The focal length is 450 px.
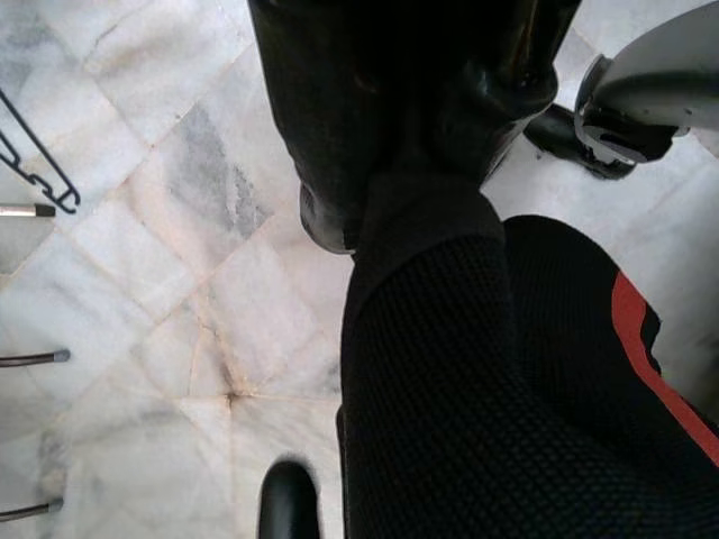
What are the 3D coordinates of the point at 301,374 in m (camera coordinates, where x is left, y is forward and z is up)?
(0.117, 0.905, -0.195)

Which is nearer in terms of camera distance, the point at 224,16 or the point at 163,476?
the point at 224,16

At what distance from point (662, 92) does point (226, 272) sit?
2.395 ft

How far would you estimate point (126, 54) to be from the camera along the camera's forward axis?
0.791 metres

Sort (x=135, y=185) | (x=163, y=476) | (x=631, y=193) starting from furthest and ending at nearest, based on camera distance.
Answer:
(x=163, y=476)
(x=135, y=185)
(x=631, y=193)

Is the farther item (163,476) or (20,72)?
(163,476)

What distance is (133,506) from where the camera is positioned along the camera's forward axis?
104.6 cm

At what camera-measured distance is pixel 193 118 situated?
801 mm

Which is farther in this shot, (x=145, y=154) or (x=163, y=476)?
(x=163, y=476)

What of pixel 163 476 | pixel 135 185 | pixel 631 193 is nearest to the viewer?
pixel 631 193

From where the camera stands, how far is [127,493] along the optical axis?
1.038 m

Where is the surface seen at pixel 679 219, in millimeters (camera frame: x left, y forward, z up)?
(-507, 716, 91)

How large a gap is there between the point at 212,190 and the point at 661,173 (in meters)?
0.750

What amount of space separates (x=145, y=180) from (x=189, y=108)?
0.158 m

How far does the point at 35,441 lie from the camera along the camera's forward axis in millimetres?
1031

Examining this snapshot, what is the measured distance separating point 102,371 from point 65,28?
0.660 m

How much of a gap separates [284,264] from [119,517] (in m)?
0.751

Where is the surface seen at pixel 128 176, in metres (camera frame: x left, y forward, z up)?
(0.431, 0.840, 0.186)

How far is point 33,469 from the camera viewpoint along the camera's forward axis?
1.052m

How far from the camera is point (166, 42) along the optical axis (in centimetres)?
77.7

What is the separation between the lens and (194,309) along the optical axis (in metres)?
0.894

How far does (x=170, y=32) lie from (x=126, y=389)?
0.710m

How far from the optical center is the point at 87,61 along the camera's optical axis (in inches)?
31.62
